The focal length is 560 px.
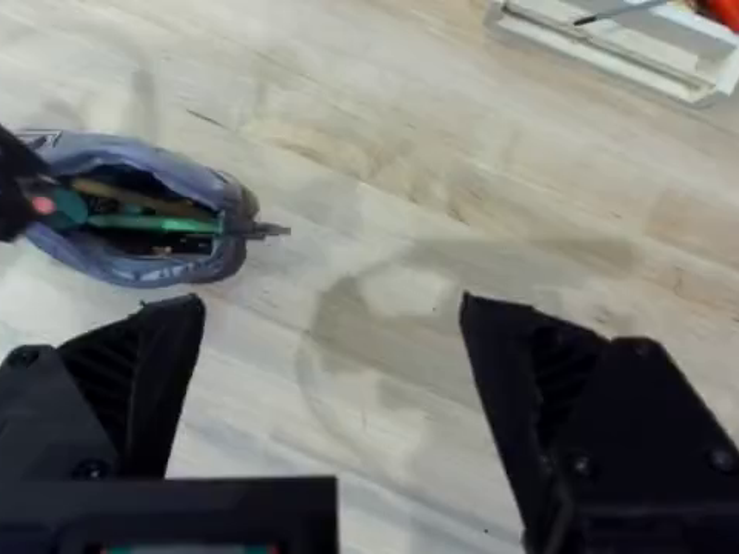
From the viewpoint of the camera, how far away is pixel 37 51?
0.458m

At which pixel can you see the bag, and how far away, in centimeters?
[145,257], 41.4 centimeters

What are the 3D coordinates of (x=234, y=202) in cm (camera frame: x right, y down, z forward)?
(-10.4, -5.8, 42.7)

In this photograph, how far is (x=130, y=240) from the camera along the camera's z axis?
0.433 meters

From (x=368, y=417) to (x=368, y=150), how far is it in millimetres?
219

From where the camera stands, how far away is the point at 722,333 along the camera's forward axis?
462 mm

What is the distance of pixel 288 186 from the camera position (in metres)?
0.461

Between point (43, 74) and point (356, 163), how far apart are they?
10.94 inches

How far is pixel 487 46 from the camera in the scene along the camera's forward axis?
1.501 ft

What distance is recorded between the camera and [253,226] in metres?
0.448

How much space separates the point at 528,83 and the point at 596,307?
0.610ft

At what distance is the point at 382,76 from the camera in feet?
1.503

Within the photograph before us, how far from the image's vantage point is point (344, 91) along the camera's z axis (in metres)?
0.459

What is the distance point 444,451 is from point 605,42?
345 millimetres

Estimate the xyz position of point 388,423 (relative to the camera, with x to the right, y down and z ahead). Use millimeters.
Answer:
(15, 120, 465)
